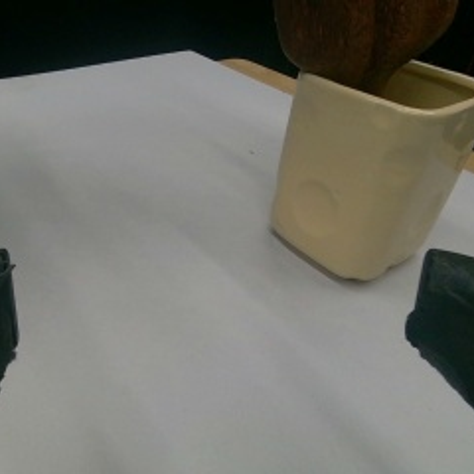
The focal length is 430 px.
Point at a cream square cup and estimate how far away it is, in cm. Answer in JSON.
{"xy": [376, 151], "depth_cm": 20.5}
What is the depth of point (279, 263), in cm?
27.2
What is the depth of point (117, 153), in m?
0.380
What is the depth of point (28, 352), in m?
0.213
